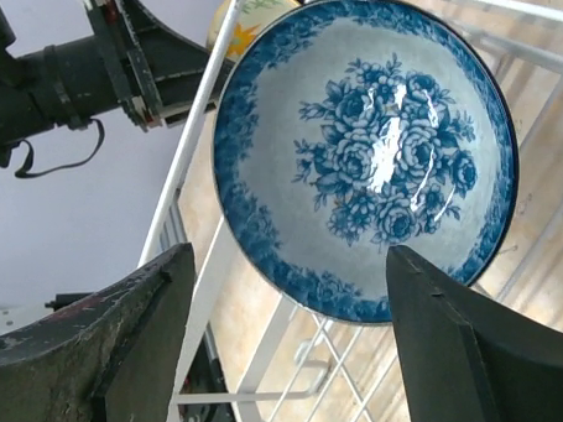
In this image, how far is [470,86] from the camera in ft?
0.53

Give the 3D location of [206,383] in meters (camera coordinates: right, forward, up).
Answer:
(-0.076, 0.502, -0.174)

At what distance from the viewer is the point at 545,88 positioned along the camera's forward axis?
216 mm

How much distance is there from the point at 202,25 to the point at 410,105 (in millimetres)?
552

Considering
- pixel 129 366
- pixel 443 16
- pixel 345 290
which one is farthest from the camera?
pixel 443 16

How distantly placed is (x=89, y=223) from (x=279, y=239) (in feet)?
2.15

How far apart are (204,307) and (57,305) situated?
30.4cm

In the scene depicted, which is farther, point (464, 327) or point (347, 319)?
point (347, 319)

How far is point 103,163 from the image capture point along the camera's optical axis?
2.449 feet

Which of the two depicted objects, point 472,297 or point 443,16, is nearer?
point 472,297

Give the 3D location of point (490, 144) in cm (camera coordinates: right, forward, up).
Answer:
(7.2, 16.3, 2.3)

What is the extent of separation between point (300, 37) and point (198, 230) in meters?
0.47

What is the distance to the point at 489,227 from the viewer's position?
0.530 feet

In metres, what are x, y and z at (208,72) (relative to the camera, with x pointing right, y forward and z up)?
(-0.030, 0.197, 0.057)

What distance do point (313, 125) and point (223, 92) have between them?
0.04 meters

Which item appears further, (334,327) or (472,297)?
(334,327)

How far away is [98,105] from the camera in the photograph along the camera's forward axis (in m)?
0.36

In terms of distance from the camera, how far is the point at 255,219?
0.708ft

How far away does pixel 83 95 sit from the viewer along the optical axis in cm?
35.2

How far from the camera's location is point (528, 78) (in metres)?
0.22

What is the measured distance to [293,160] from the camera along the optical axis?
0.23 meters

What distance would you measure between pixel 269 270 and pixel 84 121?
0.23 m

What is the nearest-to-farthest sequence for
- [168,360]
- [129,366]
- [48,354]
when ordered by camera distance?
1. [48,354]
2. [129,366]
3. [168,360]
